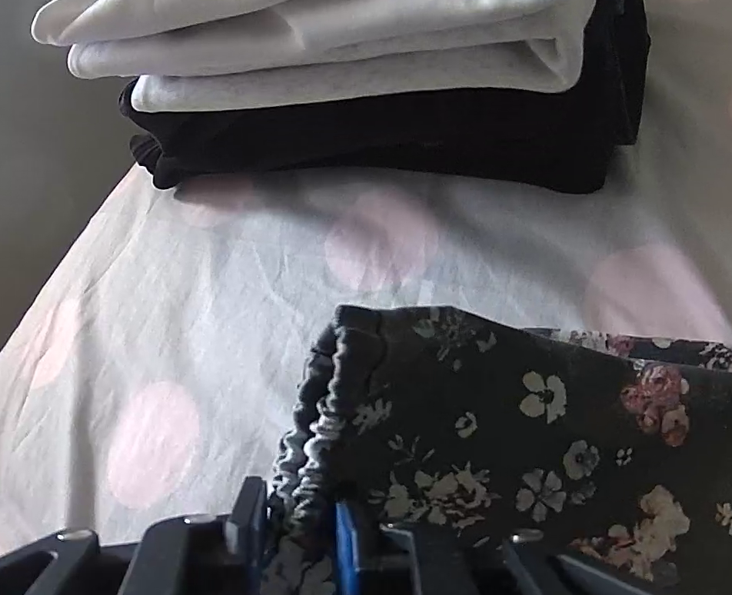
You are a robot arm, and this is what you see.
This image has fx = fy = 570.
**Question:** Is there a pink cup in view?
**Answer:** No

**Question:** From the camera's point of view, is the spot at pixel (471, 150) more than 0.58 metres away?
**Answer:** No

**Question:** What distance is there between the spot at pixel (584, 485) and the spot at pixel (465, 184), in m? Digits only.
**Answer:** 0.209

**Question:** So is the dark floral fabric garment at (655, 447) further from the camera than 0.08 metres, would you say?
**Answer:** Yes

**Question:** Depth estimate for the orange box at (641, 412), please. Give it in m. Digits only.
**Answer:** No orange box visible

